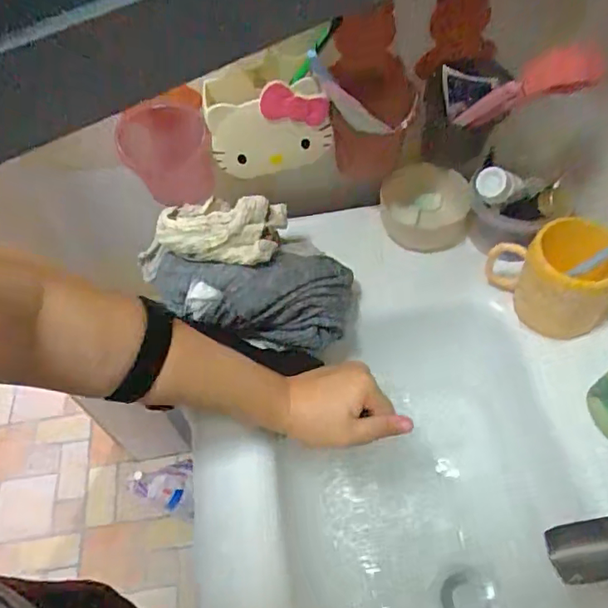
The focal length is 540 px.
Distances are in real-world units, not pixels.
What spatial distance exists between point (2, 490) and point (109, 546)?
1.081ft

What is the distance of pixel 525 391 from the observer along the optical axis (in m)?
0.599

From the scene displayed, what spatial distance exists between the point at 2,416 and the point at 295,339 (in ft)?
4.029

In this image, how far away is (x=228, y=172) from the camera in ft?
1.961

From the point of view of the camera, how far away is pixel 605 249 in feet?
1.674

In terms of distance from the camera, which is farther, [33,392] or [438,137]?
[33,392]

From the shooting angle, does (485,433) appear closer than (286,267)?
No

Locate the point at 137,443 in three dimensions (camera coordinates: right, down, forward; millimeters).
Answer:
(-427, 359, 1379)

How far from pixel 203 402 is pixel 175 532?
998mm

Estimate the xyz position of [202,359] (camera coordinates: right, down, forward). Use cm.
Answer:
(-7.8, 4.2, 41.4)

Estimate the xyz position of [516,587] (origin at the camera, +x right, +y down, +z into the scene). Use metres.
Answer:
(0.209, 0.279, 0.529)

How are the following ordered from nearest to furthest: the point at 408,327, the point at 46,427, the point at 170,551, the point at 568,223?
the point at 568,223 → the point at 408,327 → the point at 170,551 → the point at 46,427

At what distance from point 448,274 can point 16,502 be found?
1260mm

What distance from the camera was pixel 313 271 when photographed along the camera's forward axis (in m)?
0.550

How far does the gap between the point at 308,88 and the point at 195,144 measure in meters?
0.129

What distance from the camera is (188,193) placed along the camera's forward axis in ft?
2.130

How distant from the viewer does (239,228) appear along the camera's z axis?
0.539 meters

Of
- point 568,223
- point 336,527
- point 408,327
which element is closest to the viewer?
point 568,223

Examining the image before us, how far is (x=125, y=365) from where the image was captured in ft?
1.214

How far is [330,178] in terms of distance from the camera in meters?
0.634

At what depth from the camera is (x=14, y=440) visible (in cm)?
142.8

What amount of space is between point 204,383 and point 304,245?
0.266 metres

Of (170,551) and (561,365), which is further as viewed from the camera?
(170,551)
